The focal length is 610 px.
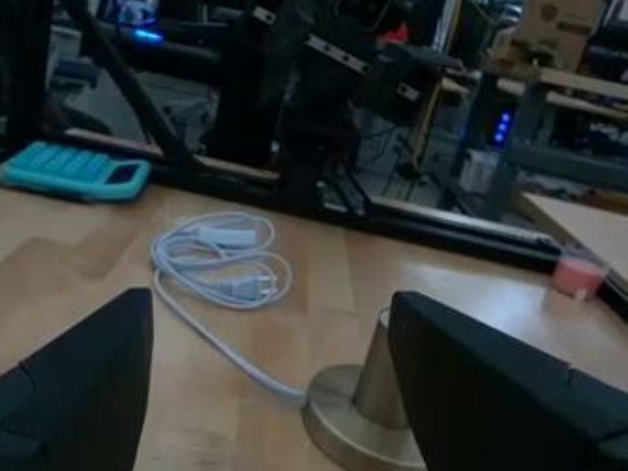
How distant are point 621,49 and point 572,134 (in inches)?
27.56

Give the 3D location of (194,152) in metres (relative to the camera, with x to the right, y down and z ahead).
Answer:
(-0.158, -0.108, 0.787)

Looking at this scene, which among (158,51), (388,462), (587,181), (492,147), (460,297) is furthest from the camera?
(492,147)

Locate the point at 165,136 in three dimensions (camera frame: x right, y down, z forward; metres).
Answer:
(-0.183, -0.123, 0.737)

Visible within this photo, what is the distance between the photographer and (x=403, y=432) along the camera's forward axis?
38.0 cm

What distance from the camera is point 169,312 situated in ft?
1.54

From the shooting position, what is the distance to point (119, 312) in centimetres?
9.2

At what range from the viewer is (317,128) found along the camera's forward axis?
72.5cm

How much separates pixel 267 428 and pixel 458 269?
406mm

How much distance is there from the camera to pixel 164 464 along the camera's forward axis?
324 millimetres

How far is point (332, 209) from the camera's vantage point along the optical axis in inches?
30.15

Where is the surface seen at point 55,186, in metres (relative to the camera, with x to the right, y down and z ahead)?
(-0.274, -0.051, 0.614)

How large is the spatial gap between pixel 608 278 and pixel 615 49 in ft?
6.92

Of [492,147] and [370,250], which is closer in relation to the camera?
[370,250]

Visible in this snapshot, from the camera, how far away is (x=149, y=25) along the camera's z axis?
1119 mm

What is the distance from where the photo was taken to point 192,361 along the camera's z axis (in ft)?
1.37

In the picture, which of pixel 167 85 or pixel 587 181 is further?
pixel 587 181

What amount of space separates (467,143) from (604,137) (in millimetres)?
808

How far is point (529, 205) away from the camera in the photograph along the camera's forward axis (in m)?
1.15

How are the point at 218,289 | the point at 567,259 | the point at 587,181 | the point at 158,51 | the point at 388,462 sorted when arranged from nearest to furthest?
the point at 388,462 < the point at 218,289 < the point at 567,259 < the point at 158,51 < the point at 587,181

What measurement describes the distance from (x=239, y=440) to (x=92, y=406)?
0.31 meters

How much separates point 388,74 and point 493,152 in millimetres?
2129

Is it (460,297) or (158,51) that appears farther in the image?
(158,51)
